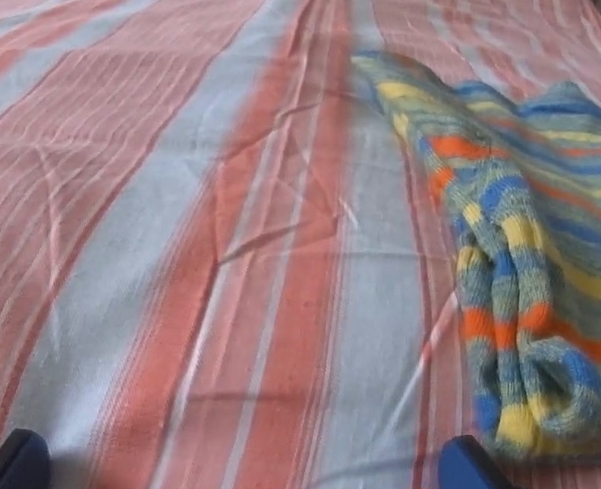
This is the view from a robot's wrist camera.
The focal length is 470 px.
Say the depth of the bed at (95, 184). Measure in inches. Answer: 6 in
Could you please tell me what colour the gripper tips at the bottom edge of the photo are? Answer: Dark blue
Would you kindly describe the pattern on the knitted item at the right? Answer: It has multicoloured stripes running across its knitted fabric.
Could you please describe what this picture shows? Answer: A folded, colourful knitted item lies at the right on a wrinkled cloth with red, pink and pale grey-blue stripes, with two gripper tips visible at the bottom edge.
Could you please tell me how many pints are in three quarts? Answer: Six pints
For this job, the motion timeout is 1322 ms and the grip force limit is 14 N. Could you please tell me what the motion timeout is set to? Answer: The motion timeout is set to 1322 ms.
